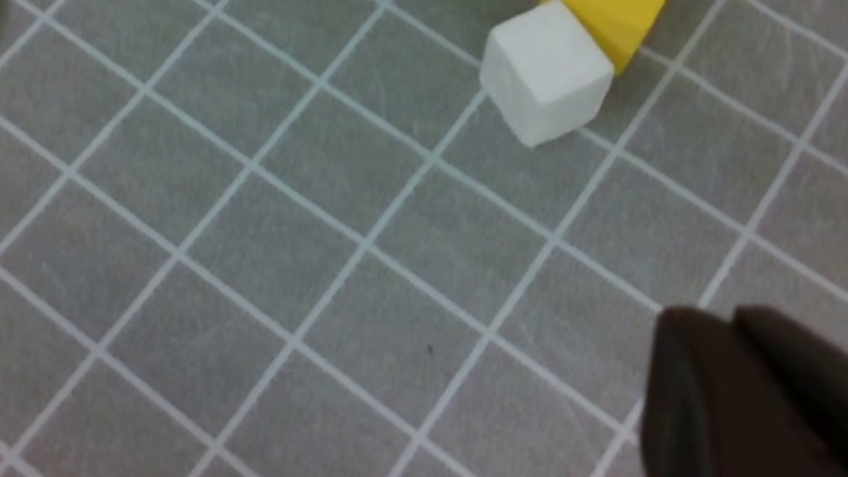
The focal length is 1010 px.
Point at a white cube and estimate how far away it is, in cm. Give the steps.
Location: (546, 72)
Opposite edges: (496, 104), (593, 41)
Apparent size = sqrt((593 - 496)**2 + (104 - 41)**2) = 116 px
Actual size ~ 4.0 cm
Distance from the camera = focal length * actual size / apparent size = 1010 * 4.0 / 116 = 34.8 cm
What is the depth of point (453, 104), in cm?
36.2
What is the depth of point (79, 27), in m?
0.373
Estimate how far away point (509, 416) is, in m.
0.324
